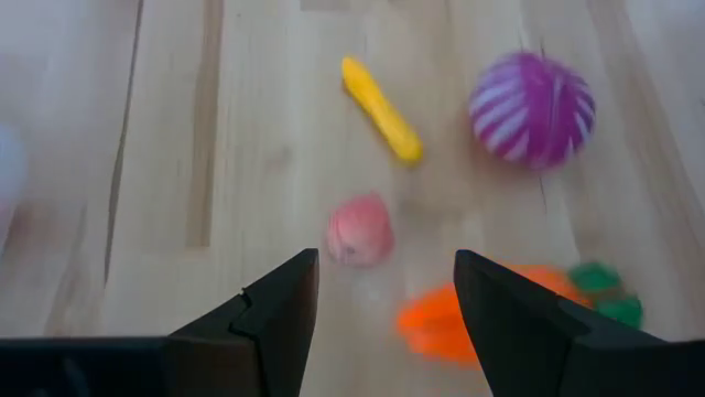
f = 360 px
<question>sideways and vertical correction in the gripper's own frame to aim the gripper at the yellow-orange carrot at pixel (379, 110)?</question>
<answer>right 0.1 inches, up 1.5 inches</answer>
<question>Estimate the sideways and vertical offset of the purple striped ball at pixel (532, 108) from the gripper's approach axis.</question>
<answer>right 2.5 inches, up 1.6 inches</answer>
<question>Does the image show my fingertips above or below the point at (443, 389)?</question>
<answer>above</answer>
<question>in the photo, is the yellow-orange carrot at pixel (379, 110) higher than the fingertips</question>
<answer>yes</answer>
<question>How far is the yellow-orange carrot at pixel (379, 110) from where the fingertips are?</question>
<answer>3.7 inches</answer>
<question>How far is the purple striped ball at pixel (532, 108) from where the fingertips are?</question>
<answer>3.8 inches</answer>
